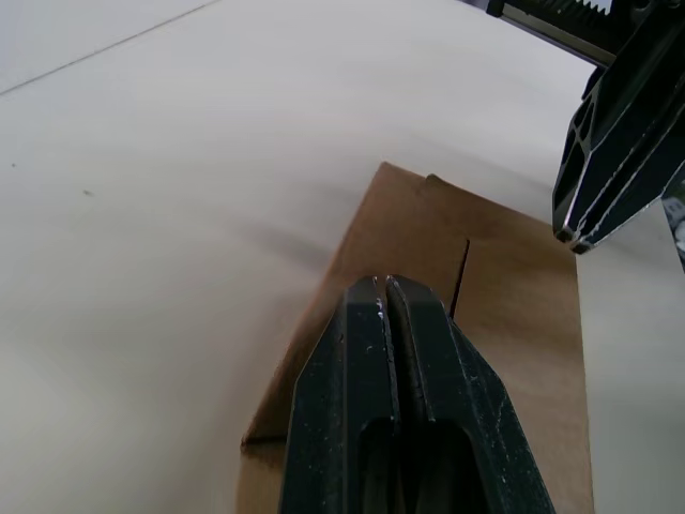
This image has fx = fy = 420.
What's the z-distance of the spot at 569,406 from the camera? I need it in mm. Around 97 mm.
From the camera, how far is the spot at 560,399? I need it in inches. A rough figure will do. Around 4 in.
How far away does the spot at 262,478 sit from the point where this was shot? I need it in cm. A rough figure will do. Around 8 cm.
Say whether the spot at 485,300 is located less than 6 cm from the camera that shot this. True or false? False.
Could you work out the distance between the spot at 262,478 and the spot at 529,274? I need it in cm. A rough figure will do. Around 8 cm.
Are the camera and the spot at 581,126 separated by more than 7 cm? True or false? True.
